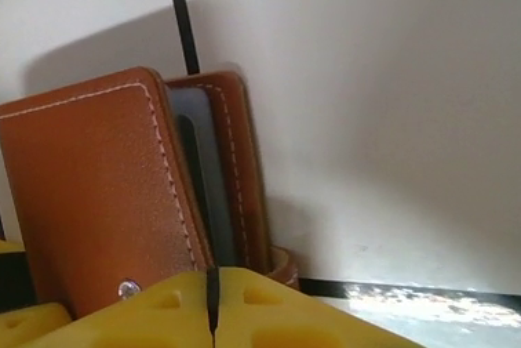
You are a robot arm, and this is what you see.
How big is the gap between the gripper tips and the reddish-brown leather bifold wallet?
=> 4.4 cm.
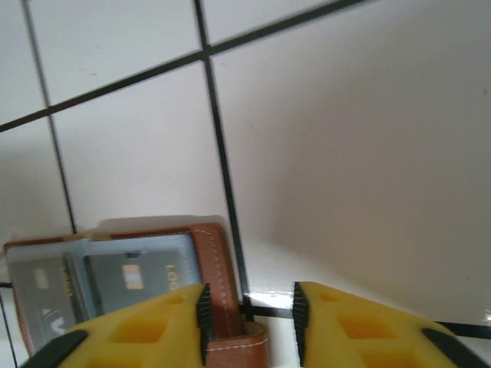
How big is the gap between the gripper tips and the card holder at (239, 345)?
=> 3.2 cm.
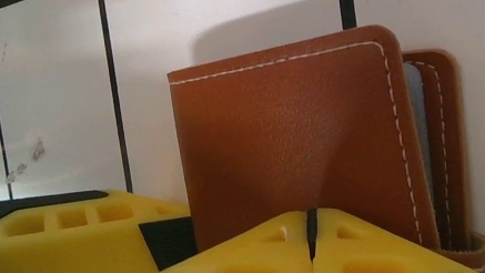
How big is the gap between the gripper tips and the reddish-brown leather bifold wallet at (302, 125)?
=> 2.4 cm.
